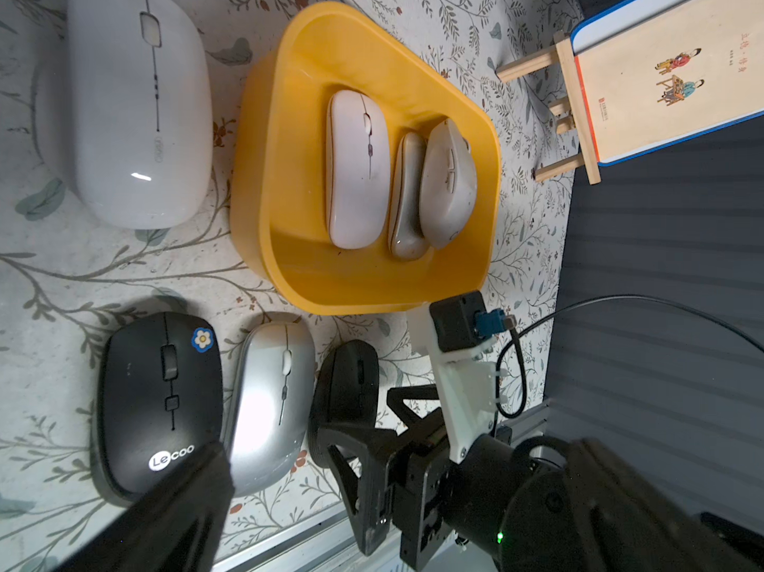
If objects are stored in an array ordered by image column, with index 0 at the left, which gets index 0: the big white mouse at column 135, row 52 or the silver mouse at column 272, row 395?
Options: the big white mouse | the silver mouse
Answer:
the big white mouse
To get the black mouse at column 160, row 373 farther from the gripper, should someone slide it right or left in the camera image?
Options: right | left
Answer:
left
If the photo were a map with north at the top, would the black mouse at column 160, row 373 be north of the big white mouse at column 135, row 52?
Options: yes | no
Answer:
no
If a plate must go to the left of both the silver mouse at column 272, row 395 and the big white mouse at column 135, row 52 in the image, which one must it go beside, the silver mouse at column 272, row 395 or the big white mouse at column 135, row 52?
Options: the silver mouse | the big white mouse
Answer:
the big white mouse
